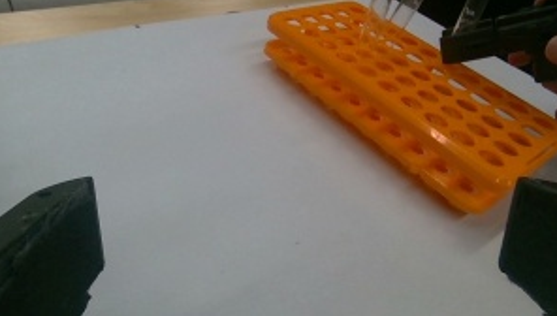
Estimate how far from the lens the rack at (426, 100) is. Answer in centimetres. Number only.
31.6
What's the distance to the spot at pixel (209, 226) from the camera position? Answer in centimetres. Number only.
24.4
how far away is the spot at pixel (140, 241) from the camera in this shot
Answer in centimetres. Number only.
22.5
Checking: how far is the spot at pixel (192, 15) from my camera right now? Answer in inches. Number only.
19.7
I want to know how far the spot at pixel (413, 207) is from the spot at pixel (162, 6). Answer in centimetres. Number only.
38.5
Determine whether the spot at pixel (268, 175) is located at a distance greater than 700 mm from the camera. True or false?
false
